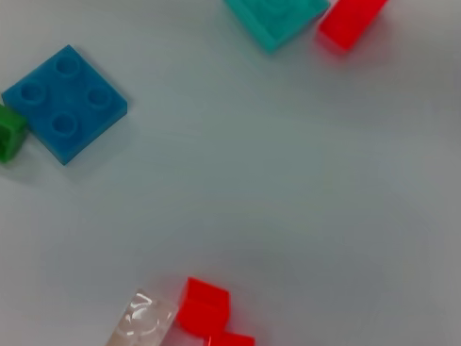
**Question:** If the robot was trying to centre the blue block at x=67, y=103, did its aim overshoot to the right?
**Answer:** Yes

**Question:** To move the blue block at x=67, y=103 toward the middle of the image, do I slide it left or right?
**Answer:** Right

